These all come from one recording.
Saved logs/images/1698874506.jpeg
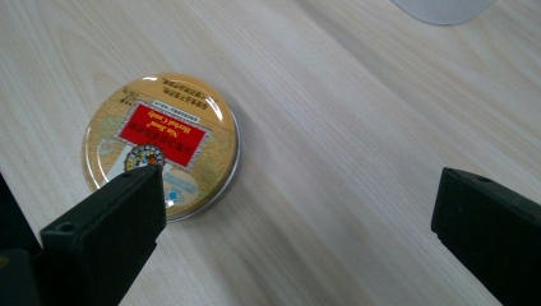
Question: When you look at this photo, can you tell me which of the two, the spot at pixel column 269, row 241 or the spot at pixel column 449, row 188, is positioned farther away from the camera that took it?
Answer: the spot at pixel column 269, row 241

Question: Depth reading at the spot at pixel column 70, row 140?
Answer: 150 mm

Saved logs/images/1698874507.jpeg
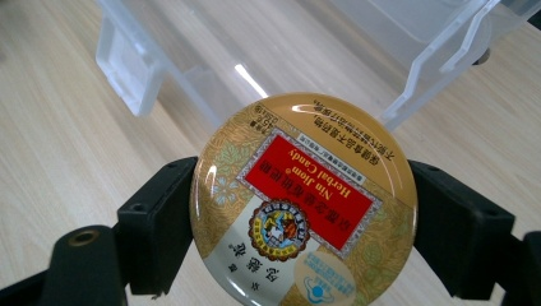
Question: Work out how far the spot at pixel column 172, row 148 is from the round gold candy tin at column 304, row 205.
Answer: 207 mm

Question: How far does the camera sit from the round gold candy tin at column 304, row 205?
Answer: 72 mm

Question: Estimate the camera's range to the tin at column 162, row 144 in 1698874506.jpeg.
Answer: 122 mm

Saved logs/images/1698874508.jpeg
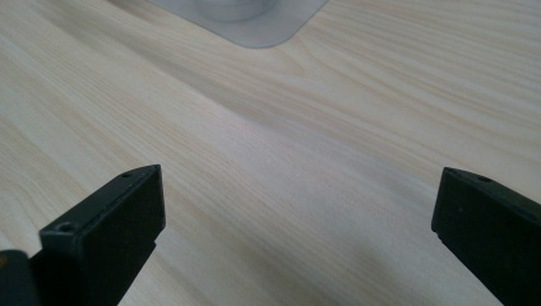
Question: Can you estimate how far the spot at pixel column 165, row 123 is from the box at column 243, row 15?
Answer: 105 mm

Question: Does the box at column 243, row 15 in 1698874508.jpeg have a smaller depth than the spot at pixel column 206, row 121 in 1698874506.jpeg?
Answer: no

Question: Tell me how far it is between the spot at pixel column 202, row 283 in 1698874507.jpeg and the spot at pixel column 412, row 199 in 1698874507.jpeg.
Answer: 192 mm

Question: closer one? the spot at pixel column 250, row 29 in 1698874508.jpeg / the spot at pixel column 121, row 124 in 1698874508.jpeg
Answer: the spot at pixel column 121, row 124 in 1698874508.jpeg

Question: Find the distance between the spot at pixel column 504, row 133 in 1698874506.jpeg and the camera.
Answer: 143 mm

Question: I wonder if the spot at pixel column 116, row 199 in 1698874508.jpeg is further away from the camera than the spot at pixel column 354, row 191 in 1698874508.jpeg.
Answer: no

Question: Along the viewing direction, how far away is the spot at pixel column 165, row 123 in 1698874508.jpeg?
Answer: 165 mm

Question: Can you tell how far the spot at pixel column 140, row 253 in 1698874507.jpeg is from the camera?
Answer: 63 mm

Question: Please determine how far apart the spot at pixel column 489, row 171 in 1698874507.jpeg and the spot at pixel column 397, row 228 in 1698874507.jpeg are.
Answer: 253 mm

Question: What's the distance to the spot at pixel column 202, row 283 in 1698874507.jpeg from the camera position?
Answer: 215 mm

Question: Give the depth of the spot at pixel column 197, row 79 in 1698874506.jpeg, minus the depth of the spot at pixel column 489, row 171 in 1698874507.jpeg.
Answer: -124 mm

